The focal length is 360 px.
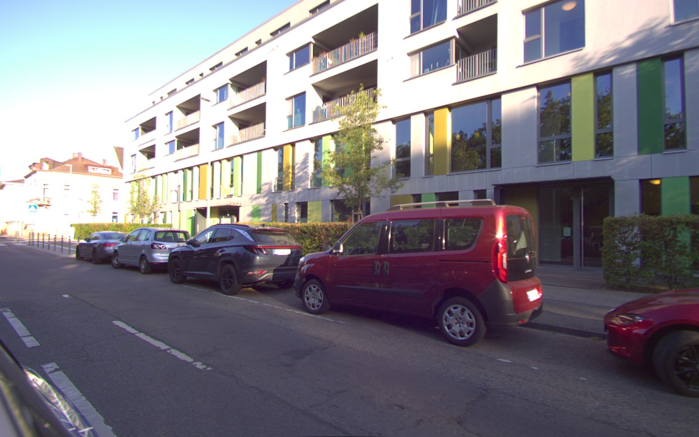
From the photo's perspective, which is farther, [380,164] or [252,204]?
[252,204]

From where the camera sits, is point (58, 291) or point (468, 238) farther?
point (58, 291)

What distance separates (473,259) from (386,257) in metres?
1.24

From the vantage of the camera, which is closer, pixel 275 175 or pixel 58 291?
pixel 58 291

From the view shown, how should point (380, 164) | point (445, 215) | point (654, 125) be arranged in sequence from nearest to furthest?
point (445, 215), point (654, 125), point (380, 164)

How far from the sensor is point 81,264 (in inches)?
548

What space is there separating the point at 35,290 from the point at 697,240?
1424 centimetres

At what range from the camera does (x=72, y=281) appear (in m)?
9.14

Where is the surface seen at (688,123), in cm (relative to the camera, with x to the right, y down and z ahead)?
(1036, -272, 1091)

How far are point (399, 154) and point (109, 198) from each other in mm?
56448

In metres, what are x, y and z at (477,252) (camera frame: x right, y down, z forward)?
(1.70, 0.44, 4.64)

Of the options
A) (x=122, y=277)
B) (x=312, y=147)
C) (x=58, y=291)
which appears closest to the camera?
(x=58, y=291)

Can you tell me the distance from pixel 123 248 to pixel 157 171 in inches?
1036

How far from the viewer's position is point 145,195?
1290 inches

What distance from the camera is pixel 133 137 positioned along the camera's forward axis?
42.2 m

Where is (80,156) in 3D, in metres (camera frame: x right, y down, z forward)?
(-42.32, -9.47, 58.30)

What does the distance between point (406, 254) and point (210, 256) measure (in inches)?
221

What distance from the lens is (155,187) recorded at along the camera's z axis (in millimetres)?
37449

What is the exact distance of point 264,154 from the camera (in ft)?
82.0

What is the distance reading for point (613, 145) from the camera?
39.5 ft

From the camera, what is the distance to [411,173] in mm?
17066

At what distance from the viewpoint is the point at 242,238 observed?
27.3 ft

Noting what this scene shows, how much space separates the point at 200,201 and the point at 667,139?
29742mm
